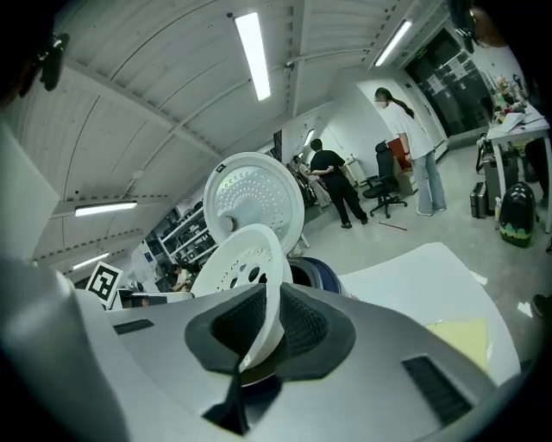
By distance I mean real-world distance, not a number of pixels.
<question>Please estimate how far the spot at (198, 205) lies from the spot at (291, 118). Round it.</question>
<answer>It comes to 308 cm.</answer>
<question>The spot at (198, 205) or the spot at (365, 257): which one is farther away from the camera?</question>
<answer>The spot at (198, 205), by depth.</answer>
<question>Checking: how far is the spot at (182, 285) from my camera right now? Round it.</question>
<answer>I'd estimate 223 cm.</answer>
<question>Roughly how much farther back than the spot at (209, 116) is the spot at (335, 129)? Round it.</question>
<answer>Approximately 141 cm.</answer>
<question>Quick one: depth of the spot at (291, 118)? Round it.</question>
<answer>Looks like 271 cm.</answer>
<question>What depth does the camera see the spot at (164, 138) at? Round it.</question>
<answer>Maybe 150 cm.</answer>
<question>Tell me how far it is between the spot at (365, 257) and the spot at (335, 129). Round it.</question>
<answer>Around 361 cm, point to point.</answer>
<question>What distance is there between the spot at (182, 285) and the spot at (209, 116)? Round it.</question>
<answer>Looks like 323 cm.</answer>
